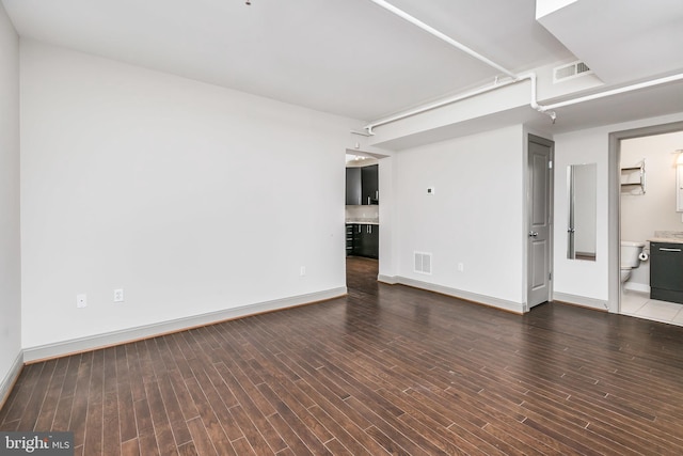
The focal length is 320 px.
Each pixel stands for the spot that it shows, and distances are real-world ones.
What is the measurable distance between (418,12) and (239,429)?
3009 mm

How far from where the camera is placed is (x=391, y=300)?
466 cm

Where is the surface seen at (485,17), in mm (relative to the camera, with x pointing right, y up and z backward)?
(1065, 1560, -2379)

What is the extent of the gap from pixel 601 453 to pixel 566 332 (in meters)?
1.99

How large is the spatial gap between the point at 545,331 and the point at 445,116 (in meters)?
2.74

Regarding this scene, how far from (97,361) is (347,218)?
714cm

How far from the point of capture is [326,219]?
4738mm

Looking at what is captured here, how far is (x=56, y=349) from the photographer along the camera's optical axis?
280 cm

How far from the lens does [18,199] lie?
260cm

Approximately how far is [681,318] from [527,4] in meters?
4.04

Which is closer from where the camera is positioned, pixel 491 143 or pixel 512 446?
pixel 512 446

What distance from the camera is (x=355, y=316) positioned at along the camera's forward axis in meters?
3.97

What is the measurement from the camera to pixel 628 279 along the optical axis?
16.6ft

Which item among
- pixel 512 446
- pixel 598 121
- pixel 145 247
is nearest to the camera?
pixel 512 446

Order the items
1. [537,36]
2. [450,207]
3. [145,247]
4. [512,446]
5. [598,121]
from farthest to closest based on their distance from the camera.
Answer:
[450,207] → [598,121] → [145,247] → [537,36] → [512,446]

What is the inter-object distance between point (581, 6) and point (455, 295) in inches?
149

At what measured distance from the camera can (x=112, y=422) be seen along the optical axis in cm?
194

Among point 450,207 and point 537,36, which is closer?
point 537,36

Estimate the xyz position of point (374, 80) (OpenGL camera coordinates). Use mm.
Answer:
(358, 1618, -3523)

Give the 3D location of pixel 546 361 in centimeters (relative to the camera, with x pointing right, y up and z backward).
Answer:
(175, -114, -273)

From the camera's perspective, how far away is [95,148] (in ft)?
9.75

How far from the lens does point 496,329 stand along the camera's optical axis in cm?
350
